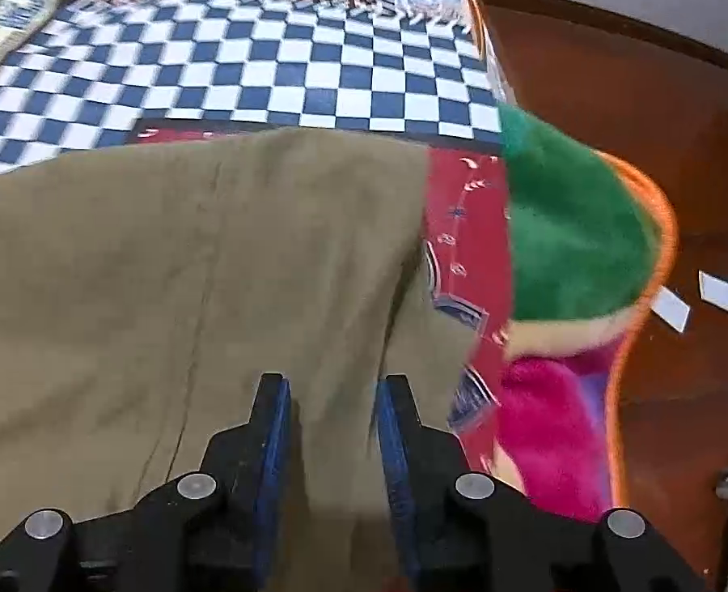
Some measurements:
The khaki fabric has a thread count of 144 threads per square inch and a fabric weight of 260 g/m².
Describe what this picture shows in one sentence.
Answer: A black gripper hovers over a khaki garment lying on layered colorful fabrics, including a checkered cloth, a red patterned cloth and a plush multicolored mat, on a reddish-brown floor.
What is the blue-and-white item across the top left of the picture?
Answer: A checkered cloth
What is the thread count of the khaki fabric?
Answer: The khaki fabric has a thread count of 144 threads per square inch.
Find the depth of the wooden floor @ column 667, row 124. [cm] Format: JSON
Answer: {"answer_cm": 119.3}
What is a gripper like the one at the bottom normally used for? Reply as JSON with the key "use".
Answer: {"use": "grasping and moving objects"}
